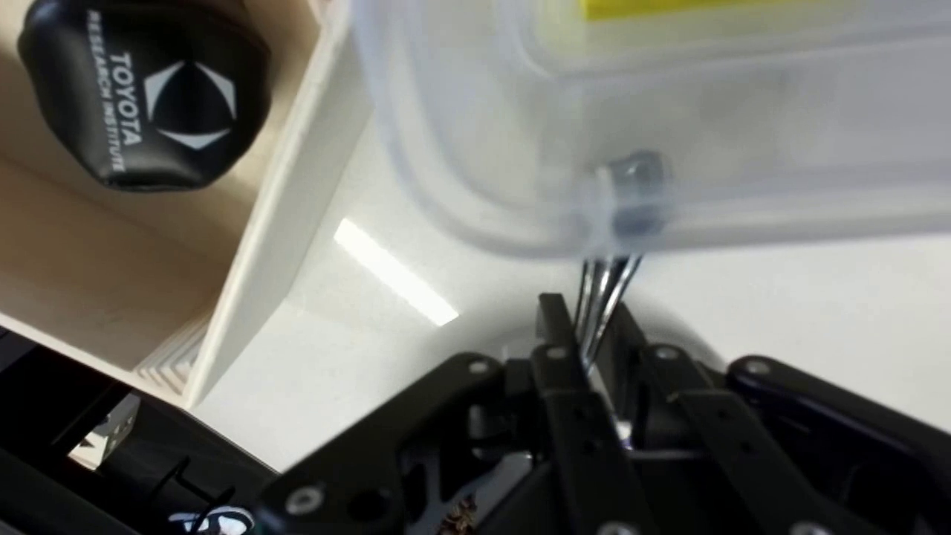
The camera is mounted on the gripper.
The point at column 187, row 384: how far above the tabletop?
Its height is 61 millimeters.
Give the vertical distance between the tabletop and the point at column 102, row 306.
It's 43 millimeters up.
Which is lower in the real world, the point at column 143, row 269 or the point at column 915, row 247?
It's the point at column 915, row 247.
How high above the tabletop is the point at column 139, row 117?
It's 48 millimeters up.
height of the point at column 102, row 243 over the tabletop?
It's 17 millimeters up.
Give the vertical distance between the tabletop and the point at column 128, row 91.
Its height is 48 millimeters.
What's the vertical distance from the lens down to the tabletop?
It's 170 millimeters up.
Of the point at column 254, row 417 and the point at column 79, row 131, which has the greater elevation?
The point at column 79, row 131 is higher.
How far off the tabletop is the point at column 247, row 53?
Its height is 31 millimeters.
